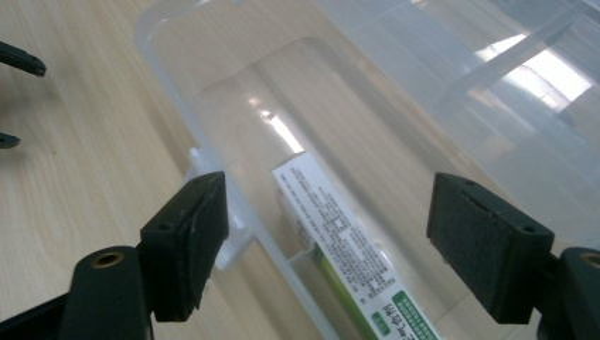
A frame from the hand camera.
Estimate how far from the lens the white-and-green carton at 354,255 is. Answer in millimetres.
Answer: about 166 mm
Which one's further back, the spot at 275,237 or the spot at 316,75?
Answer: the spot at 316,75
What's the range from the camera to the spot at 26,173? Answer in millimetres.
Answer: about 297 mm
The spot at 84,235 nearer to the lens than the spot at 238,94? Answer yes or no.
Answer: yes
